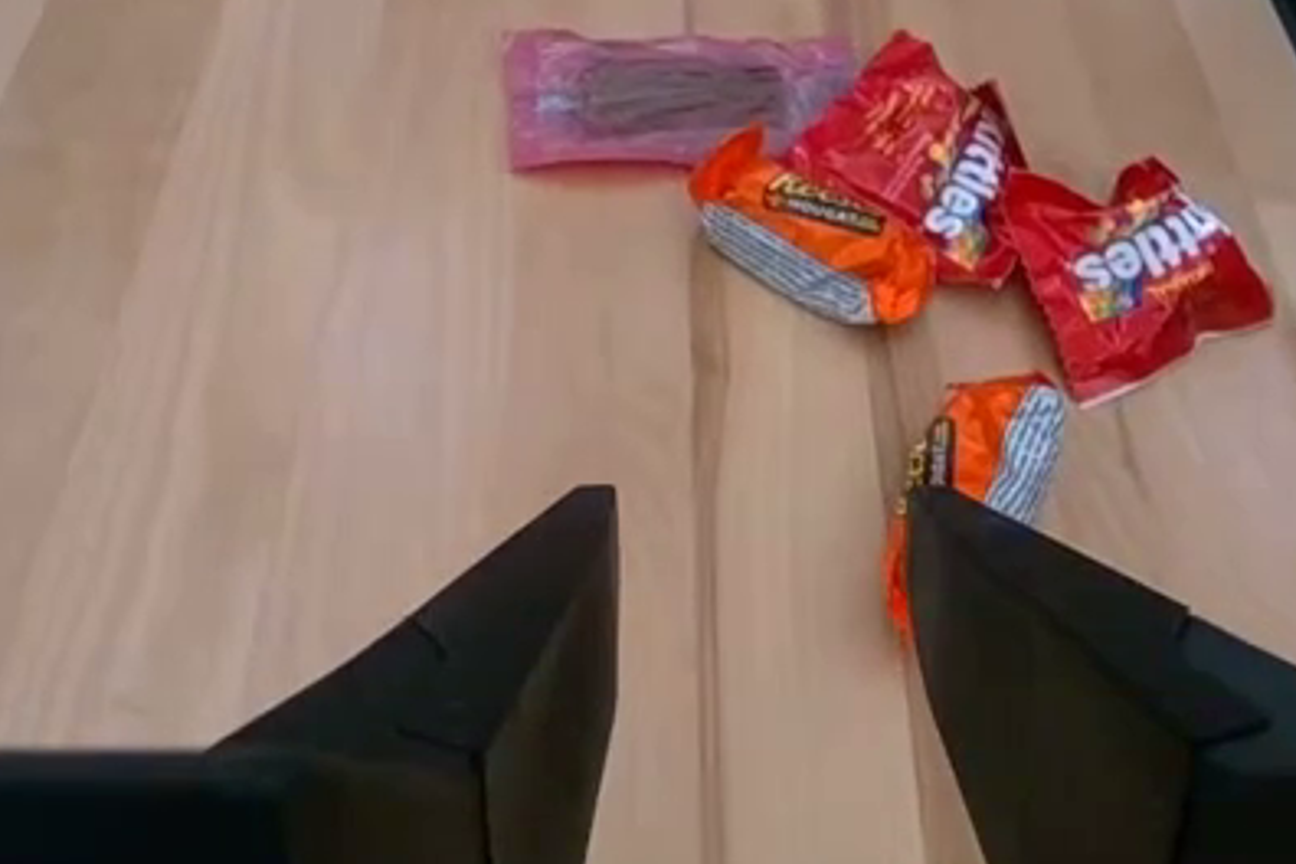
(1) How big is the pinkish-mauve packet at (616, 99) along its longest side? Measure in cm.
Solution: approx. 10.0 centimeters
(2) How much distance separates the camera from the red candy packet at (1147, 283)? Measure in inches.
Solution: approx. 11.6 inches
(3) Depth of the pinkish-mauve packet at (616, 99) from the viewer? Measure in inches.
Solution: approx. 12.5 inches
